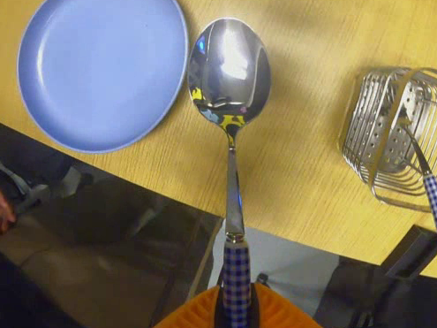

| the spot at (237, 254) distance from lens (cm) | 12.3 |
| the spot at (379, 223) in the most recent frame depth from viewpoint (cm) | 26.2 |
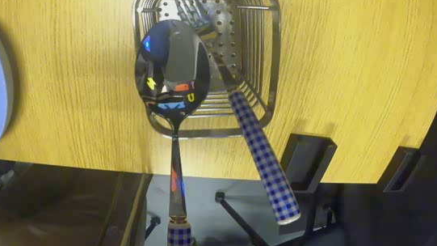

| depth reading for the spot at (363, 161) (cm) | 29.5 |
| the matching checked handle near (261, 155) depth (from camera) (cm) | 14.2 |
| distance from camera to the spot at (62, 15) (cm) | 19.6 |
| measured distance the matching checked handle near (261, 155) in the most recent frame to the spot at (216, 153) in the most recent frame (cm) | 13.8 |
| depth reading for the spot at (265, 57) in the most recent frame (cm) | 22.9 |
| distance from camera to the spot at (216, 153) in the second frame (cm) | 27.7 |
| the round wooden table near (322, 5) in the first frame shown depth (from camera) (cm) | 20.7 |
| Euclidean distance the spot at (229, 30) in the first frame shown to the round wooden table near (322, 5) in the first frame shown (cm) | 13.6 |
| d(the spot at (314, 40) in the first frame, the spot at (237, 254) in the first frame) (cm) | 21.0 |
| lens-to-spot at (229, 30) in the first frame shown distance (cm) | 13.8 |
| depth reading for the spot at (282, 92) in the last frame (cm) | 24.9 |
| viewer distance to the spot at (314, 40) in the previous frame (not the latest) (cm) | 22.1 |
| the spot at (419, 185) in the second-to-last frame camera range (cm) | 23.8 |
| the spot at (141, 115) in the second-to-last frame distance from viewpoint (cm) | 25.6 |
